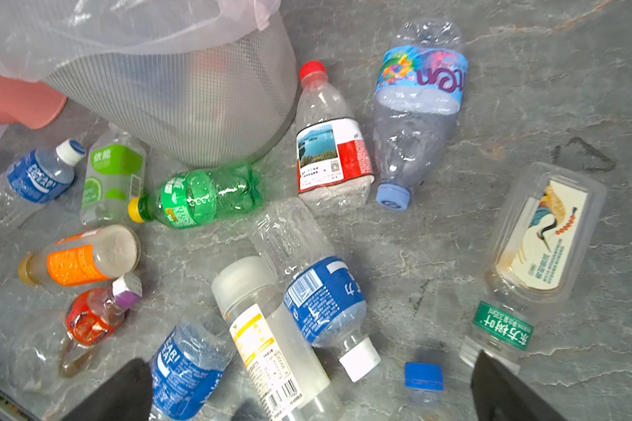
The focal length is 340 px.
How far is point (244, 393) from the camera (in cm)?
33.8
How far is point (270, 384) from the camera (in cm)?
27.9
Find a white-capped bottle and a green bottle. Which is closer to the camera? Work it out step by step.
White-capped bottle: pixel (291, 380), depth: about 27.6 cm
Green bottle: pixel (201, 197), depth: about 36.7 cm
Comparison: 27.6 < 36.7
Closer to the camera: white-capped bottle
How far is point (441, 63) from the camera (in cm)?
34.3
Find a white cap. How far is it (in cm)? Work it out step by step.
Position in the image: (361, 357)
Edges: (346, 371), (375, 349)
Apparent size = sqrt((375 - 346)^2 + (371 - 349)^2) = 36 px
True size: about 2.9 cm
Distance from the camera = focal length * true size / apparent size = 340 * 2.9 / 36 = 27.4 cm
